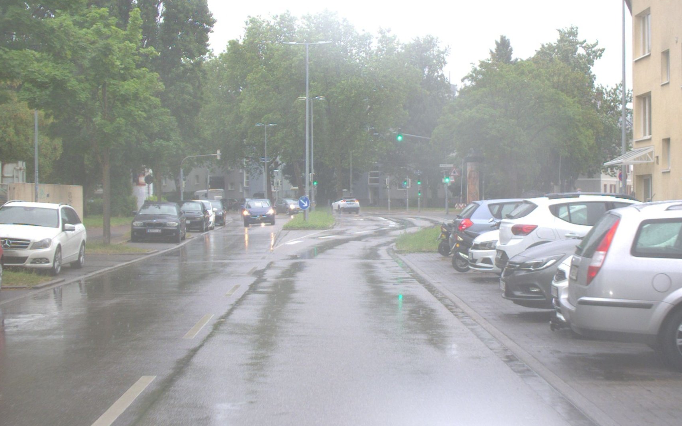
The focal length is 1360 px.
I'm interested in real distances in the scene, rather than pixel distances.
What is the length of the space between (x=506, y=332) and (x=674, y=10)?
28258 mm

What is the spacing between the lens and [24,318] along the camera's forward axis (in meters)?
26.6

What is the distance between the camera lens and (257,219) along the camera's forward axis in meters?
74.7

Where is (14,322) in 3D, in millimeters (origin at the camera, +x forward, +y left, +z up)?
(21794, 5239, -1753)

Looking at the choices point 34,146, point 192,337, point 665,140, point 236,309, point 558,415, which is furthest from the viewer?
point 34,146

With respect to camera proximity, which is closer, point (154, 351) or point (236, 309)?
point (154, 351)

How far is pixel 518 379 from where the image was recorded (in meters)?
11.7

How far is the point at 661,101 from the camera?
44.3 meters

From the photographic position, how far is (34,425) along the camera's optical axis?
9173 millimetres

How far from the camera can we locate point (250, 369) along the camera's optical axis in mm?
11951

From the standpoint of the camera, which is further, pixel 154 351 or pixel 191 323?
pixel 191 323

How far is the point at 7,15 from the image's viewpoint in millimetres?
23653

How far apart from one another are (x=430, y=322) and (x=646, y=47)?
30534 millimetres

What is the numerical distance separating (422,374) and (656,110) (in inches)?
1372

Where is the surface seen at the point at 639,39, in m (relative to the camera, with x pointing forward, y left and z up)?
(45.97, -10.04, 5.80)

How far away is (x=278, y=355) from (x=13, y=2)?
13559mm

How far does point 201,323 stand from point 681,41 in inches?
1096

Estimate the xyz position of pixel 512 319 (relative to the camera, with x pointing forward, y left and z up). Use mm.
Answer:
(16854, -2124, -1305)

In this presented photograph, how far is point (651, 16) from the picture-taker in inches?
1771

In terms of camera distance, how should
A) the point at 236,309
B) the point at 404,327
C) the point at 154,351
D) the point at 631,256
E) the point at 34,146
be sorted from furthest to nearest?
the point at 34,146 → the point at 236,309 → the point at 404,327 → the point at 154,351 → the point at 631,256

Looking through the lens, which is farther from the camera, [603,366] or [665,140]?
[665,140]

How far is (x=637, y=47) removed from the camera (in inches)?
1808

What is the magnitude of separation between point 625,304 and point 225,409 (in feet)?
12.9
